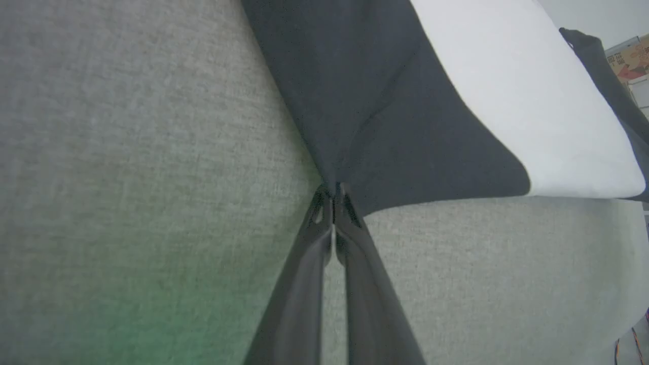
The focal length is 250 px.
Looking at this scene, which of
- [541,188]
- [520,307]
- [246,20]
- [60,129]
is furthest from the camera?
[541,188]

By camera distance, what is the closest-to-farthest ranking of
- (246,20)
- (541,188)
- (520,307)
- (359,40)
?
1. (246,20)
2. (359,40)
3. (520,307)
4. (541,188)

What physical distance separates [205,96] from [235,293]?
82mm

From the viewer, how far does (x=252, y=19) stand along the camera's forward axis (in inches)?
4.81

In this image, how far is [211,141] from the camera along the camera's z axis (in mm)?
102

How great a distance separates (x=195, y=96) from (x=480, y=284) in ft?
0.650

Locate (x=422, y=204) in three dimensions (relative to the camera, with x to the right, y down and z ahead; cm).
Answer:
(6.0, 1.9, 15.2)

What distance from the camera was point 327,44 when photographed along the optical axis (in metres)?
0.136

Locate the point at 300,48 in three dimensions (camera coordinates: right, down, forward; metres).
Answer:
(-0.011, -0.065, 0.129)

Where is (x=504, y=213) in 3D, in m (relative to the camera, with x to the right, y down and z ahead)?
(0.140, 0.030, 0.189)

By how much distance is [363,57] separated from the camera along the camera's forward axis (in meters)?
0.147

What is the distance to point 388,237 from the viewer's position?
13.7 cm

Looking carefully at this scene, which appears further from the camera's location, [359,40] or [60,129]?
[359,40]

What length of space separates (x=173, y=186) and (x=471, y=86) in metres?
0.216

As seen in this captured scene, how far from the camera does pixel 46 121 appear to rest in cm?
8.1

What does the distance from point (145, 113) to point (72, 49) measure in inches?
1.36

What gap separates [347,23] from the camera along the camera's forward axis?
0.145 metres

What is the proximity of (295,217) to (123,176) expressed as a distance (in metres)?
0.067

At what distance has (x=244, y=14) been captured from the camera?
0.390ft

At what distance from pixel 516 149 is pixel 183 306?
252 mm

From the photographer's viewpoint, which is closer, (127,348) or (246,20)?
(127,348)

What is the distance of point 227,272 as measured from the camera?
0.099 m

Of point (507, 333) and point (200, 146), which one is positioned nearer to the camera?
point (200, 146)
